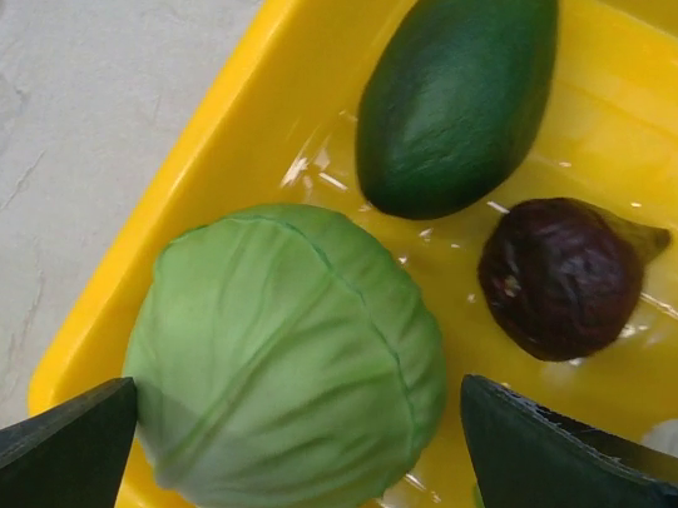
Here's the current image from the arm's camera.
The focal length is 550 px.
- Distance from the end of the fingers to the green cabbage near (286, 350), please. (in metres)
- 0.026 metres
